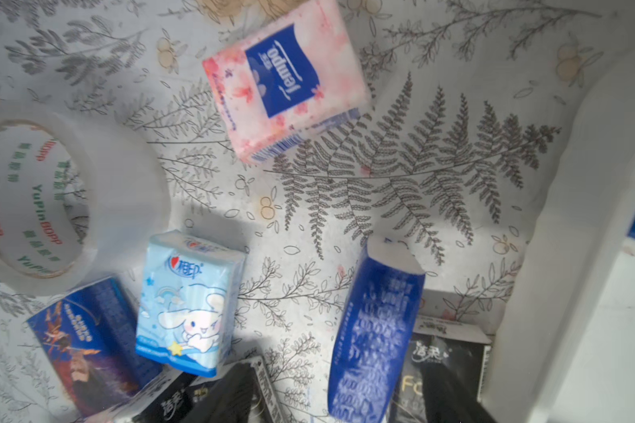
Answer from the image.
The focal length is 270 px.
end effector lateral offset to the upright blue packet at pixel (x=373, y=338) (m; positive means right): 0.015
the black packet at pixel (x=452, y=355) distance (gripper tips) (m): 0.076
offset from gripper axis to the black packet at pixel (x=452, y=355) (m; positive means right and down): 0.059, 0.032
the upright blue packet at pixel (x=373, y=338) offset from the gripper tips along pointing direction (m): 0.021
